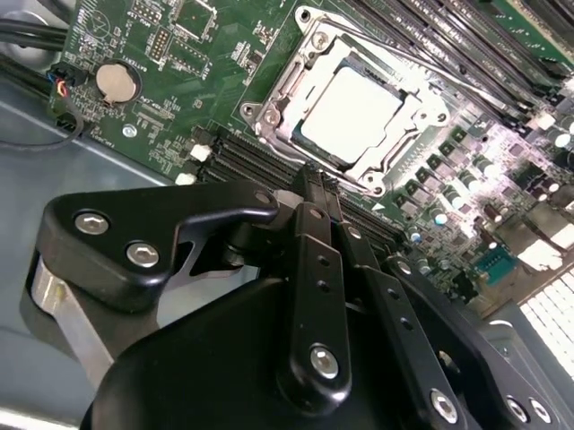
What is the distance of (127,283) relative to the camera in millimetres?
67

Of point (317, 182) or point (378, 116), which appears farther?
point (378, 116)

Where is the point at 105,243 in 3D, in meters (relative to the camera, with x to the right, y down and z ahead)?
(-0.036, 0.006, 0.070)

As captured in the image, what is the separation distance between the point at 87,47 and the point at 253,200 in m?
0.14

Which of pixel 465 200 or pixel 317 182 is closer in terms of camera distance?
pixel 317 182

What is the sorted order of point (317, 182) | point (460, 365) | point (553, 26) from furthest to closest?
1. point (553, 26)
2. point (317, 182)
3. point (460, 365)

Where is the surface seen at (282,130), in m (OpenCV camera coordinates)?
(-0.001, -0.046, 0.197)

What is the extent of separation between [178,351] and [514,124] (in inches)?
8.18

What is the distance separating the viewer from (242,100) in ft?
0.64

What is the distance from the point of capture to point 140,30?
6.93 inches

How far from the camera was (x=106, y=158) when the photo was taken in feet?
0.67

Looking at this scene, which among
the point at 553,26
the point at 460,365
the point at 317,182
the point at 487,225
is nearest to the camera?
the point at 460,365

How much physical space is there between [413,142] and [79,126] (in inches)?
7.31

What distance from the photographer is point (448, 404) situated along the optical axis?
2.55 inches

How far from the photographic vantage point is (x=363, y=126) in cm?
19.5

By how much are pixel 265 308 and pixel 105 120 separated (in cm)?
17.3

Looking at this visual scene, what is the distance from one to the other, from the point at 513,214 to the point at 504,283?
0.161 feet

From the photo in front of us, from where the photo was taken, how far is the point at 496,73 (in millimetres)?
185

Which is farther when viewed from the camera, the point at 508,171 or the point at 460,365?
the point at 508,171

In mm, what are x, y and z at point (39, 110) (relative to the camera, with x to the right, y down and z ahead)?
(-138, -58, 197)

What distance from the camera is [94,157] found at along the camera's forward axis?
19.9cm

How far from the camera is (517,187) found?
22.6cm

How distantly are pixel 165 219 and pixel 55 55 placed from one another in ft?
0.57
